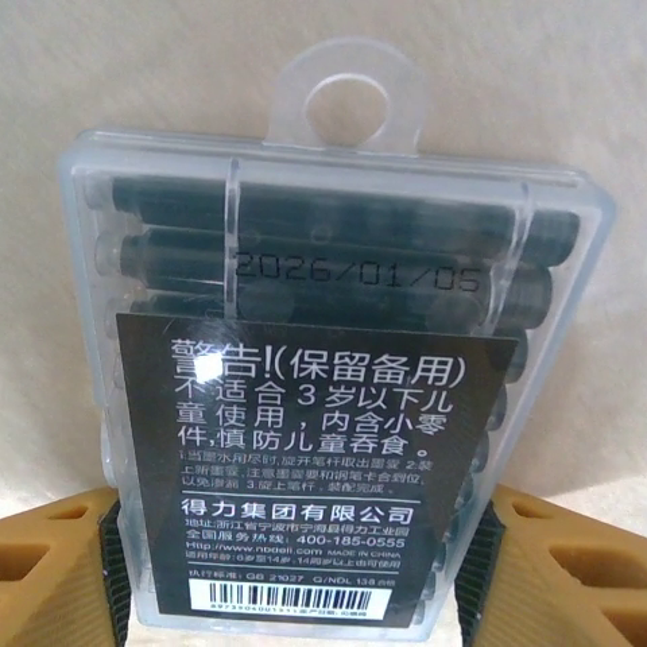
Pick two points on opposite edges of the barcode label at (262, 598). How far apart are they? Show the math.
Real size ~ 3.1 cm
Endpoints: (191, 595), (386, 605)
Size in the image = sqrt((386 - 191)**2 + (605 - 595)**2) = 195 px
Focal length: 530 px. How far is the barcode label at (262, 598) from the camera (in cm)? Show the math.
Depth = focal length * real size / size in the image = 530 * 3.1 / 195 = 8.4 cm
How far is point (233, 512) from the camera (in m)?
0.073
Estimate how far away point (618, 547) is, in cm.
7.0
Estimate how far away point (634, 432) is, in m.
0.082
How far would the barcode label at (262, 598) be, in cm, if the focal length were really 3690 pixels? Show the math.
Depth = focal length * real size / size in the image = 3690 * 3.1 / 195 = 58.7 cm
